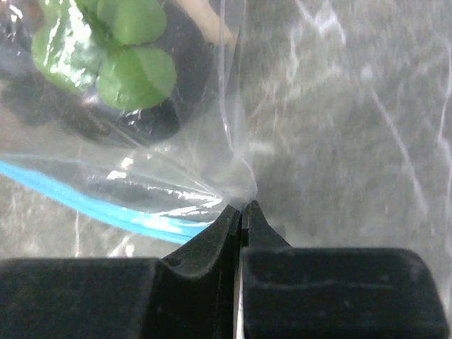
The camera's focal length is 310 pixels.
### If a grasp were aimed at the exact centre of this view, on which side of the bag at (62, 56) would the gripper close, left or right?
Right.

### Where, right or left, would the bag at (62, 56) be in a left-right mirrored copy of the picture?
Right.

